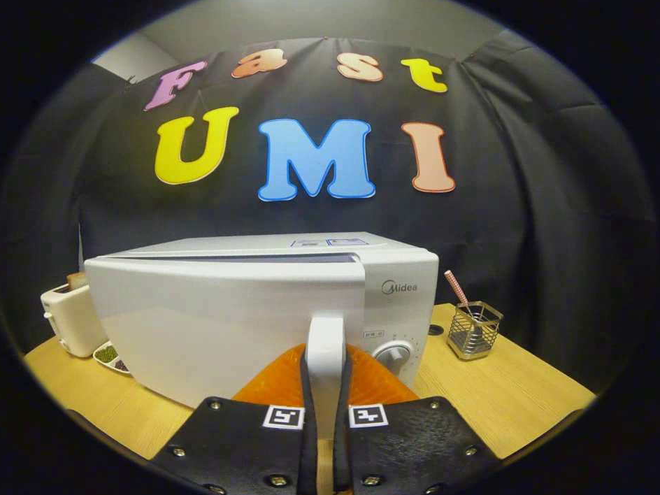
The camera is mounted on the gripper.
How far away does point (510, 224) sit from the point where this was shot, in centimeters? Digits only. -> 56.6
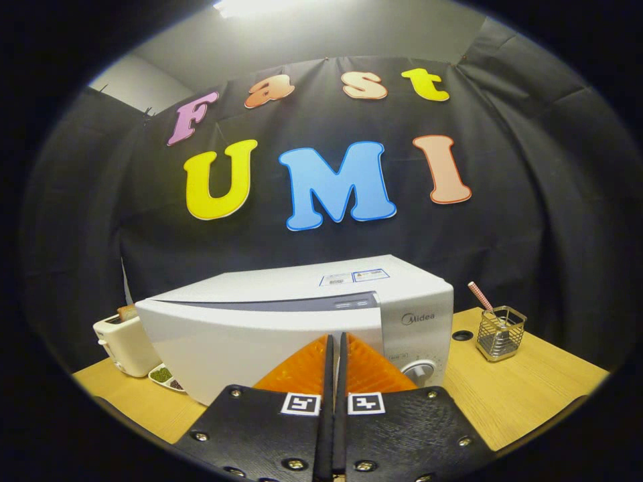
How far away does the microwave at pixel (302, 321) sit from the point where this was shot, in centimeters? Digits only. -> 15.0
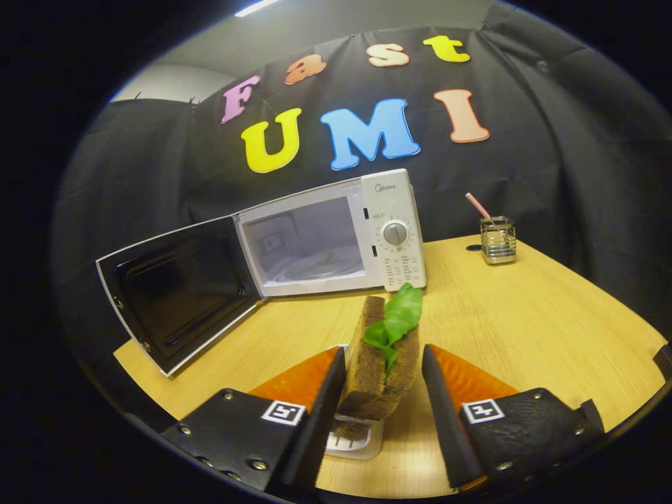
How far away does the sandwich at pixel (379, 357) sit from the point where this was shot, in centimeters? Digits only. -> 11.6
